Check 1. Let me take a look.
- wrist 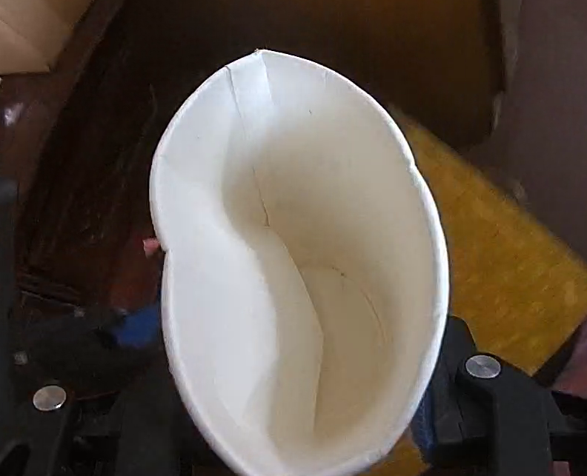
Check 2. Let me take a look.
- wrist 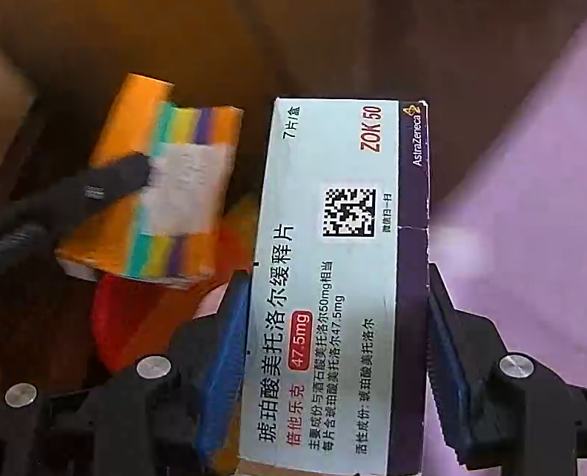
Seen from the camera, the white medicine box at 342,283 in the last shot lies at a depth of 10.7 centimetres.
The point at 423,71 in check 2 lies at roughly 93.9 centimetres from the camera.
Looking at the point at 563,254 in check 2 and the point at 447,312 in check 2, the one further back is the point at 563,254 in check 2.
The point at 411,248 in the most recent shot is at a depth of 10.9 centimetres.
